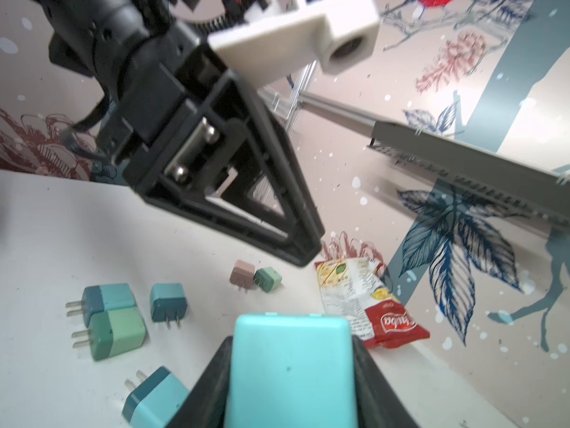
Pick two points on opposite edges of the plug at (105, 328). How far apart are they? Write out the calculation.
True size ≈ 4.6 cm
Endpoints: (100, 312), (114, 354)
Size in pixels = √((114 - 100)² + (354 - 312)²) = 44 px
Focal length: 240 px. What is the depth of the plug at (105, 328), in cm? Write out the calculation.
Depth = focal length × true size / size in pixels = 240 × 4.6 / 44 = 25.1 cm
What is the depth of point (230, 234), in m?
0.11
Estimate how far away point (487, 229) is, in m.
0.55
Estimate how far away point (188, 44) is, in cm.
9.4
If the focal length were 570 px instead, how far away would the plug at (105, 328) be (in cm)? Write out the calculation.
Depth = focal length × true size / size in pixels = 570 × 4.6 / 44 = 59.6 cm
